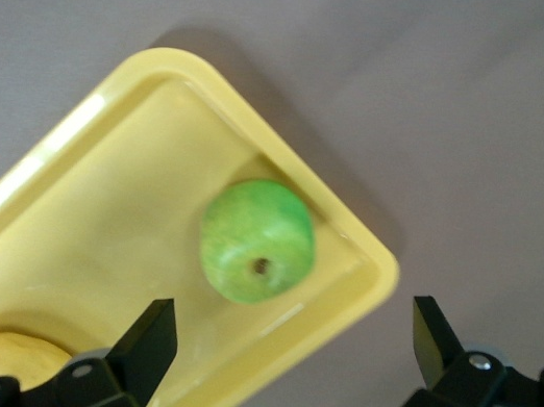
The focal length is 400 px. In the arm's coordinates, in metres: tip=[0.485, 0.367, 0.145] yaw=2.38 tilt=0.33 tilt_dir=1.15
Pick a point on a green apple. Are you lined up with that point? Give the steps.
Green apple: at (257, 235)
Spot straight below the gripper: (282, 175)
Gap right in the picture ≈ -0.017 m
Gap up in the picture ≈ -0.017 m
Picture right, in the arm's axes = (cos(yaw), sin(yaw)) = (cos(2.38), sin(2.38)) = (-0.724, 0.690)
Picture up, in the arm's axes = (-sin(yaw), cos(yaw)) = (-0.690, -0.724)
Move = gap right · picture right + gap up · picture up = -0.017 · (-0.724, 0.690) + (-0.017) · (-0.690, -0.724) = (0.024, 0.001) m
New position = tip + move = (0.485, 0.367) + (0.024, 0.001) = (0.509, 0.368) m
Length of the move = √(0.024² + 0.001²) = 0.024 m
Lined up (within 0.02 m)? 0.024 ≥ 0.02, so no
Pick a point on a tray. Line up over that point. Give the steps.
Tray: at (93, 220)
Spot straight below the gripper: (282, 175)
Gap right in the picture ≈ -0.140 m
Gap up in the picture ≈ -0.038 m
Picture right, in the arm's axes = (cos(yaw), sin(yaw)) = (cos(2.38), sin(2.38)) = (-0.724, 0.690)
Picture up, in the arm's axes = (-sin(yaw), cos(yaw)) = (-0.690, -0.724)
Move = gap right · picture right + gap up · picture up = -0.140 · (-0.724, 0.690) + (-0.038) · (-0.690, -0.724) = (0.128, -0.069) m
New position = tip + move = (0.485, 0.367) + (0.128, -0.069) = (0.613, 0.298) m
Length of the move = √(0.128² + (-0.069)²) = 0.145 m
Lined up before moving (within 0.02 m)? 0.145 ≥ 0.02, so no
